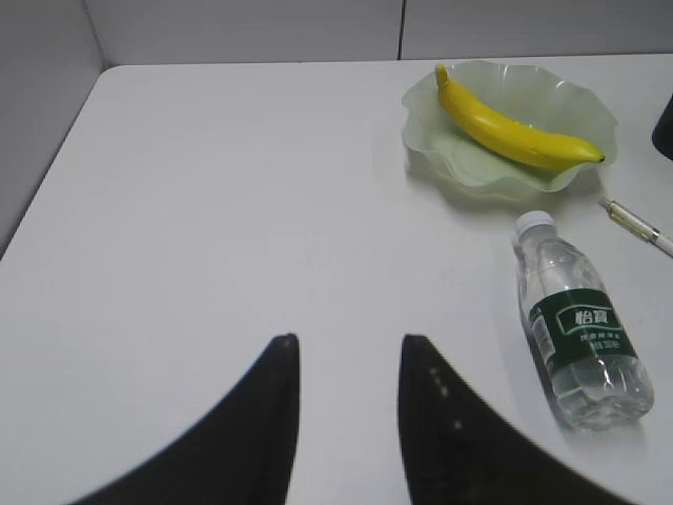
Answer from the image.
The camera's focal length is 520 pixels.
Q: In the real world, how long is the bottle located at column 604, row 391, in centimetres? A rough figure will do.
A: 18 cm
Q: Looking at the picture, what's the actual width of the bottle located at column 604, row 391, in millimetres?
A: 57 mm
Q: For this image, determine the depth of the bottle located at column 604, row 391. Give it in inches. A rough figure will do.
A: 13 in
